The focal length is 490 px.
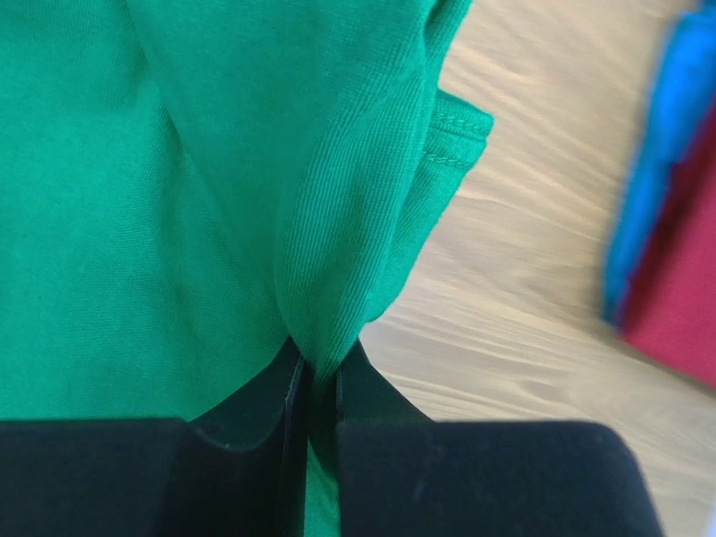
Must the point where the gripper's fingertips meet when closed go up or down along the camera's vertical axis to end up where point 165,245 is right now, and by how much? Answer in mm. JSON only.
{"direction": "up", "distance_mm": 29}

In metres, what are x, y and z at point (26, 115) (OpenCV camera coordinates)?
(-0.107, -0.050, 0.153)

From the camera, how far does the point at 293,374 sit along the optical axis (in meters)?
0.101

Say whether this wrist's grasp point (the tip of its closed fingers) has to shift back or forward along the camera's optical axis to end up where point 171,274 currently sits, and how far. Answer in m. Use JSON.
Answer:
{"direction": "forward", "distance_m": 0.021}

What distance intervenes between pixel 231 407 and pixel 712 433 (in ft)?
1.547

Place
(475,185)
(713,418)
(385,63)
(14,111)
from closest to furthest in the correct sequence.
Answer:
(385,63) → (14,111) → (475,185) → (713,418)

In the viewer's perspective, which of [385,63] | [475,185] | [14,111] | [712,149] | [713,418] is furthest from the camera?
[713,418]

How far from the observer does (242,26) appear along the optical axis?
12.7cm

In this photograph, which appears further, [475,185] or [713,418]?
[713,418]

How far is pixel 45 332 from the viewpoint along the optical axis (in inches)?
6.33

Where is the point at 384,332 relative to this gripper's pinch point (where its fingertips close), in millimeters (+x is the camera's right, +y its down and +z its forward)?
(23, 12, 101)

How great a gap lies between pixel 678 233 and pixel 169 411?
288 millimetres

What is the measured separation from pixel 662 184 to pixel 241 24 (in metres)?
0.289

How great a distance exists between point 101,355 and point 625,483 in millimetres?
173

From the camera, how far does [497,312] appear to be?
0.283 metres

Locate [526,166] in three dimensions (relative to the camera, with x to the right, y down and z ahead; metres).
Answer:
(0.096, -0.058, 0.280)

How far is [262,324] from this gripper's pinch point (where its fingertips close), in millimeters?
32

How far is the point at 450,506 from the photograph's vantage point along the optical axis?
0.030 m

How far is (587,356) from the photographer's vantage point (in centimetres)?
32.5

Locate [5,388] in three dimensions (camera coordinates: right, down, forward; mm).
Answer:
(-118, 40, 158)

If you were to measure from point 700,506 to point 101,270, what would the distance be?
1.641ft

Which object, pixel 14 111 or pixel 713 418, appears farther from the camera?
pixel 713 418

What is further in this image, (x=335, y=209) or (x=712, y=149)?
(x=712, y=149)

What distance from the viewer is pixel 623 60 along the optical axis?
0.999ft

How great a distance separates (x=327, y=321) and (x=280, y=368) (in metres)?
0.015

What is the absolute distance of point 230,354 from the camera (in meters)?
0.170

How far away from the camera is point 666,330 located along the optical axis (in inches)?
11.41
